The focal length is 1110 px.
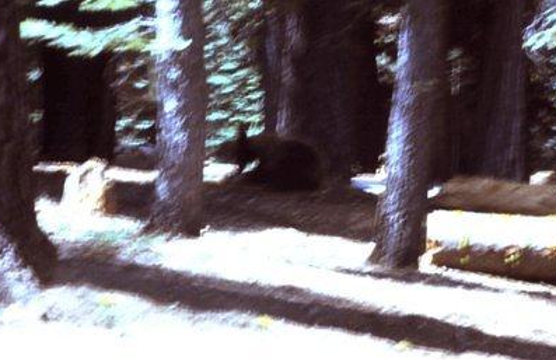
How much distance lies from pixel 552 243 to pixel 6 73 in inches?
268

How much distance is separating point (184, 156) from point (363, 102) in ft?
45.9

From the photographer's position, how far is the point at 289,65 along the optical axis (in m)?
19.2

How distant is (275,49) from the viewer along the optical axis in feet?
73.4

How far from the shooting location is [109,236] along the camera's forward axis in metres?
11.6

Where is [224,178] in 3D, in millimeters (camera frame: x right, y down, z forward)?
(-872, -23, 18238)

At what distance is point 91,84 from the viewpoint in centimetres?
1958

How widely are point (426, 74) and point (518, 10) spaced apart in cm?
786

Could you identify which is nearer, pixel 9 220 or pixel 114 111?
pixel 9 220

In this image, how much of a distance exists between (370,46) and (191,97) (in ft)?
41.6

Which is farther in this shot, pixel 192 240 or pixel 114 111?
pixel 114 111

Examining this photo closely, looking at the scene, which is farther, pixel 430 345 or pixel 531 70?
pixel 531 70

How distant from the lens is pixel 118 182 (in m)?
16.4

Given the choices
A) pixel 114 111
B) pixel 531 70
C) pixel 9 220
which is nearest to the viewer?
pixel 9 220

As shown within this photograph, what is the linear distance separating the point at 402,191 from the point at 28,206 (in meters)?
4.42

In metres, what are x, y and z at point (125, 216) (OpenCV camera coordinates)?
(-1.85, 0.44, 13.51)

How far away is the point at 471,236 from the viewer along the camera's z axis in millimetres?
12931

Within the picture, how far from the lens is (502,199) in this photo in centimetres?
1411

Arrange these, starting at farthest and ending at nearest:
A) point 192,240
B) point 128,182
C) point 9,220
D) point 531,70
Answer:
point 531,70 → point 128,182 → point 192,240 → point 9,220

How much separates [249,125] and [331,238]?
835 inches

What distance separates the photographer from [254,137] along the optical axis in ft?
60.4

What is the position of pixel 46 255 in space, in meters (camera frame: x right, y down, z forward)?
(-1.90, 0.62, 9.13)

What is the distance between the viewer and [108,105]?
806 inches
